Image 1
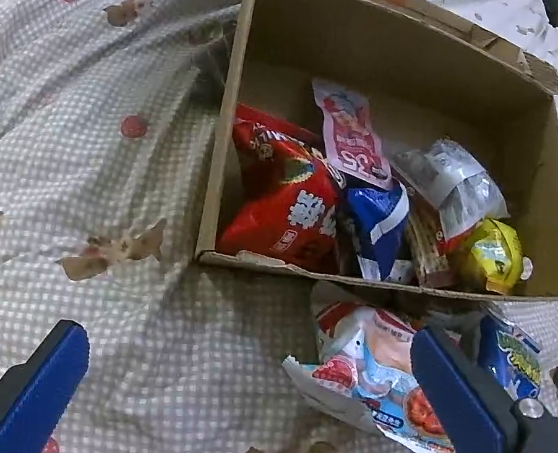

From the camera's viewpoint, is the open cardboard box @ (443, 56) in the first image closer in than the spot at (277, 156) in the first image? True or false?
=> false
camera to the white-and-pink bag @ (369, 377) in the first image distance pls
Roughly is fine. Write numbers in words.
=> eighteen centimetres
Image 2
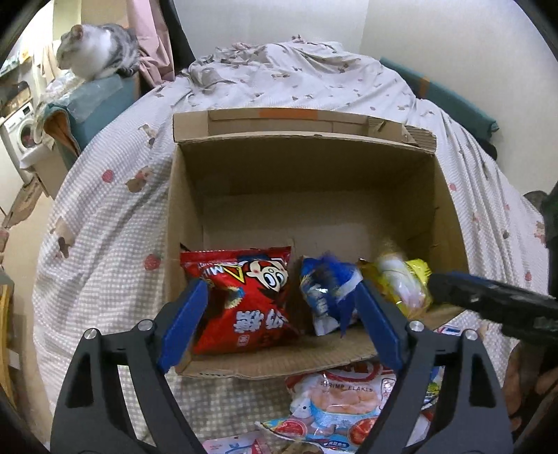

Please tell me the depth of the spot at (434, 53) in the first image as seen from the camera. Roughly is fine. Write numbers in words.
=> twenty-five centimetres
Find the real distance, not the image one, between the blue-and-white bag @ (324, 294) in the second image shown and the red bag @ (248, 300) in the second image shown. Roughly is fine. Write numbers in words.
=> seven centimetres
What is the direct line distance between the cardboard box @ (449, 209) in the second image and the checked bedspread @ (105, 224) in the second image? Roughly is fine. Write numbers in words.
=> forty-five centimetres
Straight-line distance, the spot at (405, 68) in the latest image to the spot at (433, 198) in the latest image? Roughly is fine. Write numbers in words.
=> one hundred thirty-one centimetres
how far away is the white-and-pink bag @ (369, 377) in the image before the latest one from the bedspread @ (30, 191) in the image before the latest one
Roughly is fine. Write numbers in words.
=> twenty-five centimetres
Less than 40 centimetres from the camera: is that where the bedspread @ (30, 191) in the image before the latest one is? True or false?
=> true
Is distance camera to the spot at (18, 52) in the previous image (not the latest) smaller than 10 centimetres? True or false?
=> false
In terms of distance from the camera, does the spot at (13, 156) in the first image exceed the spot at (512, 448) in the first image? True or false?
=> true
